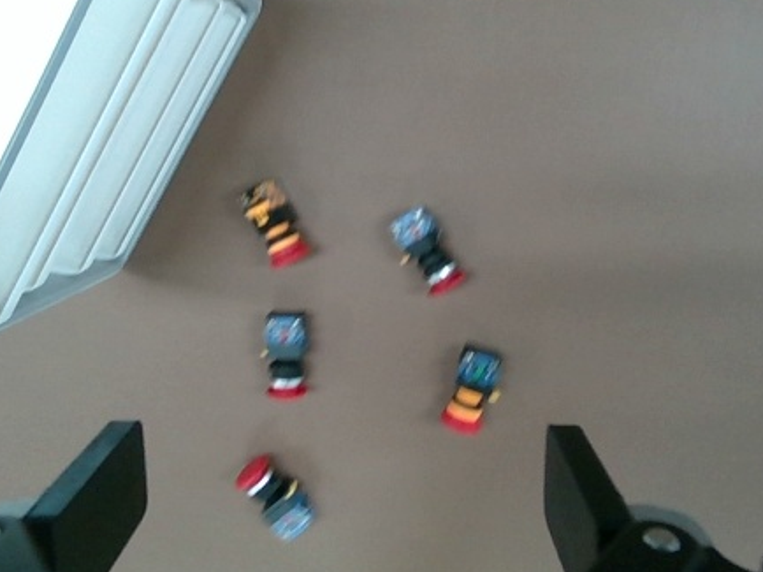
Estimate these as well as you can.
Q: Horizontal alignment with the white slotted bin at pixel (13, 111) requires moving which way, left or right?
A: Left
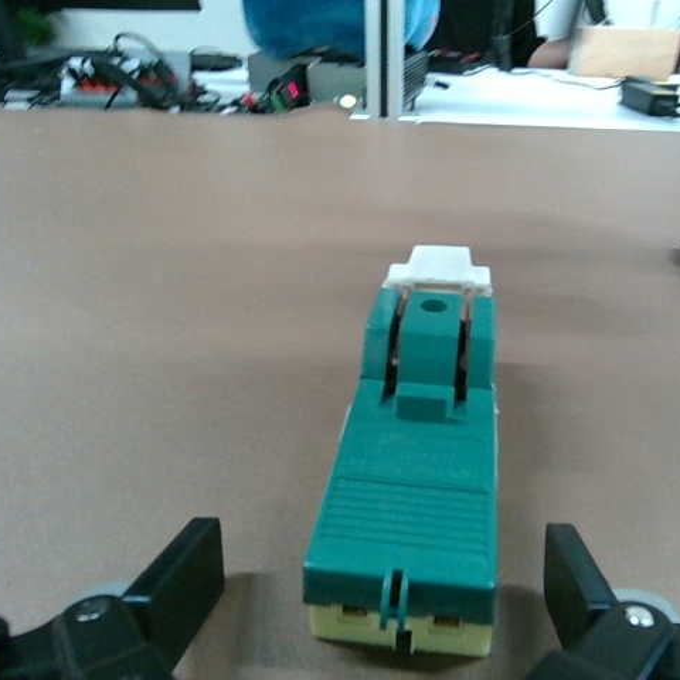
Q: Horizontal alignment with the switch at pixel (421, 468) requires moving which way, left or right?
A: Right
